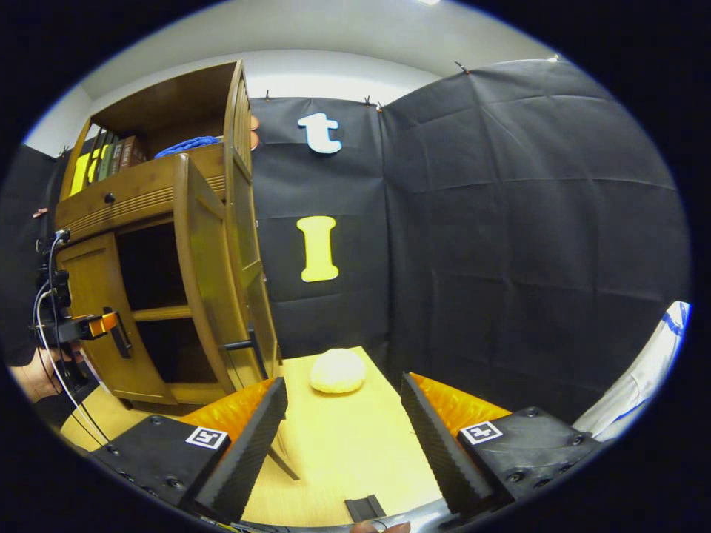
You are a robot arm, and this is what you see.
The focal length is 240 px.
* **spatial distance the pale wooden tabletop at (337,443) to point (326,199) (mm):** 992
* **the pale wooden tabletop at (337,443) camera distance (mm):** 398
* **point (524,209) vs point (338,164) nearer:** point (524,209)
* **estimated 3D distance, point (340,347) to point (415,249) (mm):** 607
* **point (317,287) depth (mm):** 995
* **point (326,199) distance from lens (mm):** 993
